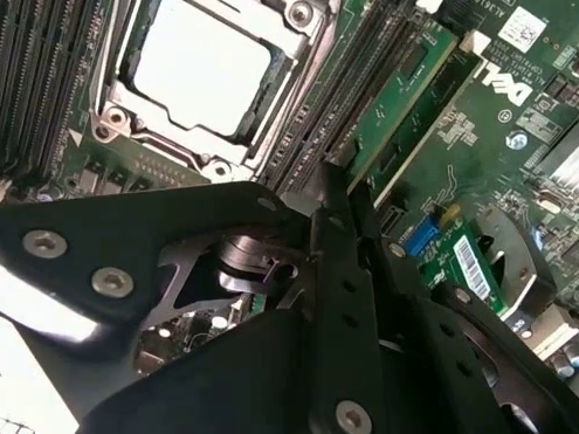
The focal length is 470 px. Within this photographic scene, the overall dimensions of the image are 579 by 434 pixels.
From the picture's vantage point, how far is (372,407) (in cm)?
6.8

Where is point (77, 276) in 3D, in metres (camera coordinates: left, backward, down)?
(0.033, -0.073, 0.009)

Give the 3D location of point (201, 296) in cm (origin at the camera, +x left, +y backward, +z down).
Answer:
(2.0, -10.6, 1.8)

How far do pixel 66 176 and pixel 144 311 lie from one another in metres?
0.160

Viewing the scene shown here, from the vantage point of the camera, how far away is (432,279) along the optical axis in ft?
0.594

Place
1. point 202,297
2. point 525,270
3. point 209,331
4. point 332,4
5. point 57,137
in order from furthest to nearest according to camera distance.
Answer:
point 209,331, point 57,137, point 332,4, point 525,270, point 202,297

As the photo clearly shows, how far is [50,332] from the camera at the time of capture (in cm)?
7.1

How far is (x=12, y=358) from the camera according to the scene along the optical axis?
0.074 m

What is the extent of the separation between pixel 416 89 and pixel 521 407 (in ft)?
0.310

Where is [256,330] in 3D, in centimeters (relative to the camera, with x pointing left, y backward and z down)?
(0.6, -8.4, 2.0)

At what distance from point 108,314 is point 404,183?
0.150m

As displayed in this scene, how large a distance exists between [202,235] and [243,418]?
4.3cm

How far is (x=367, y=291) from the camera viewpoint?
0.097 m

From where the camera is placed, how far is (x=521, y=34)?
0.530ft

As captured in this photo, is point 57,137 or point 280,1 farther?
point 57,137

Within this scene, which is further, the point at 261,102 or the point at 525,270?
the point at 261,102

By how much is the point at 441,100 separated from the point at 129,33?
0.114m

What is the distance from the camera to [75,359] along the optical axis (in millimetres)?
73

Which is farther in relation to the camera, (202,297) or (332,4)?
(332,4)

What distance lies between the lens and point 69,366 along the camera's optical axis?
72mm

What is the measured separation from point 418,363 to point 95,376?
2.28 inches

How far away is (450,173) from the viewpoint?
19.2 cm

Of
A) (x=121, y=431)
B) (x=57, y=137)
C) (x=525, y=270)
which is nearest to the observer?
(x=121, y=431)
